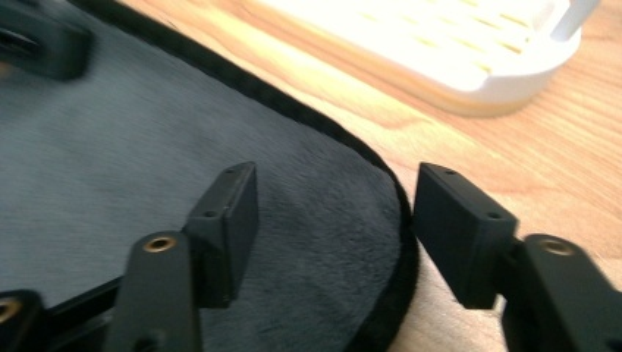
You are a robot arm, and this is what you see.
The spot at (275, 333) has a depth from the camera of 3.4 inches.
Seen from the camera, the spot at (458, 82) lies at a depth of 5.0 inches.
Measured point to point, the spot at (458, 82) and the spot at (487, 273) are 3.3 inches apart.
